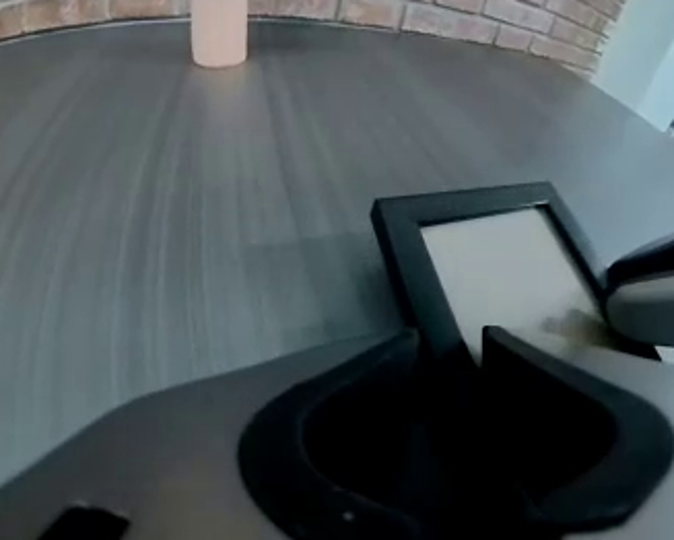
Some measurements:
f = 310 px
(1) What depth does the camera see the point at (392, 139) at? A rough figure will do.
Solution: 23 cm
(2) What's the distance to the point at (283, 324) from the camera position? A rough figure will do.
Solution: 14 cm
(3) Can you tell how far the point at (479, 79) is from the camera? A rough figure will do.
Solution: 35 cm
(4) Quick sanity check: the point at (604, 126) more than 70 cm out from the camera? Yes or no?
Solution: No
